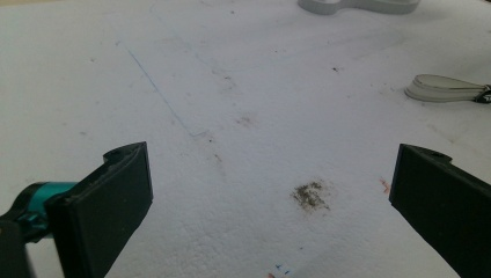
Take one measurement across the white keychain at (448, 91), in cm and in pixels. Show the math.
Actual span ≈ 2.3 cm
Edge pixels: (448, 78), (448, 101)
Span in pixels = 101 − 78 = 23 px
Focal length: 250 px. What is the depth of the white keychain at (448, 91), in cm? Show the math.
Distance from the camera = focal length × actual span / span in pixels = 250 × 2.3 / 23 = 25.0 cm
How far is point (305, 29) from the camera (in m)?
0.314
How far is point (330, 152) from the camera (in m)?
0.185
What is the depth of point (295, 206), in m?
0.152
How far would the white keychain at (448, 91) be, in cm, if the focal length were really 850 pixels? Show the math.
Distance from the camera = focal length × actual span / span in pixels = 850 × 2.3 / 23 = 85.0 cm
